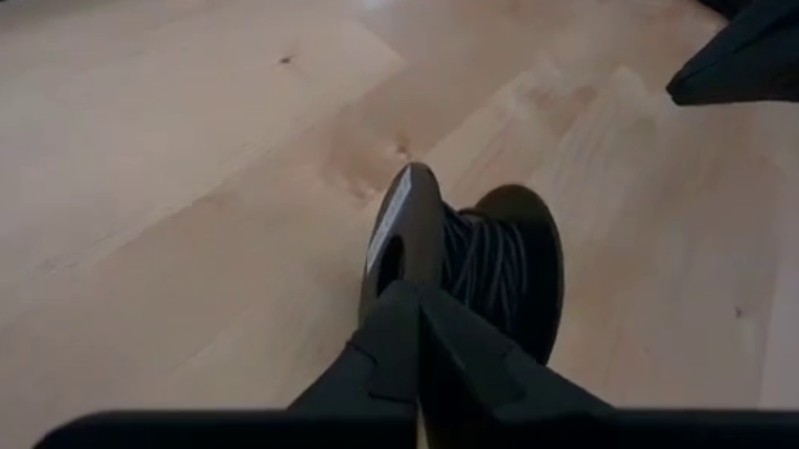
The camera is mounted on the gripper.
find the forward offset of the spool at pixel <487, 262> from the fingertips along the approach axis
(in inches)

Roughly 1.4 inches.

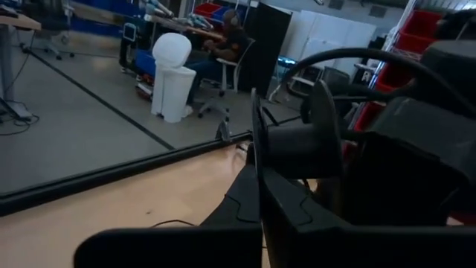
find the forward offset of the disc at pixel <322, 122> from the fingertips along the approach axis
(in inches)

Roughly 1.3 inches.

